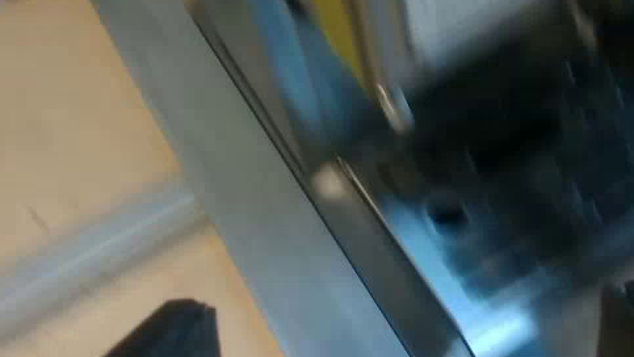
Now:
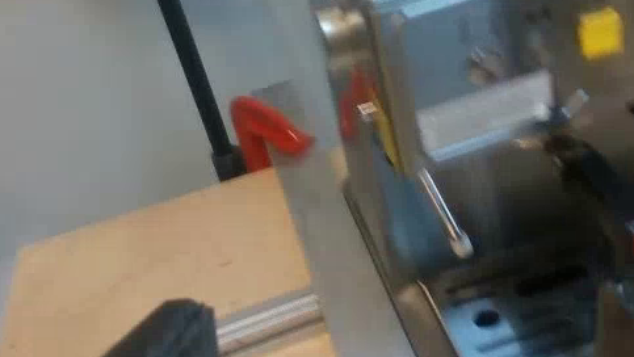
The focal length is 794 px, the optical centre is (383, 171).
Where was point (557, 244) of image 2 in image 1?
[513, 86]
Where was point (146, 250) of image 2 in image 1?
out of view
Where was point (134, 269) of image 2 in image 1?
out of view
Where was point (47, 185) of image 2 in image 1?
out of view
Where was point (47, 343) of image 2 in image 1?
out of view
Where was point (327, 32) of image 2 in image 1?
out of view
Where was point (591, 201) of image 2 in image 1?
out of view
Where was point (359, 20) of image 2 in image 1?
out of view
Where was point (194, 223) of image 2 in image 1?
out of view
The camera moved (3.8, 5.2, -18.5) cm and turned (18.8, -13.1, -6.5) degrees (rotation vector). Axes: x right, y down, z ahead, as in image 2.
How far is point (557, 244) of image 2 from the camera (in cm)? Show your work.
Same point in image 1: (513, 86)
Lens distortion: small
Corrected for the turn = (513, 86) rotated by (-18.8, 13.1, 6.5) degrees = (711, 382)
Disparity in x = 711 - 557 = 154 px
Pixels from centre = 711 - 383 = 328 px
Depth = (focal length * move right - pixels from centre * move ahead) / disparity = (794 * 3.8 - 328 * (-18.5)) / 154 = (3017.2 - (-6068)) / 154 = 9085.2 / 154 = 59.0 cm
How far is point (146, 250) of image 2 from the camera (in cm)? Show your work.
Same point in image 1: out of view, so can't triangulate
Estimated depth ≈ 78.1 cm
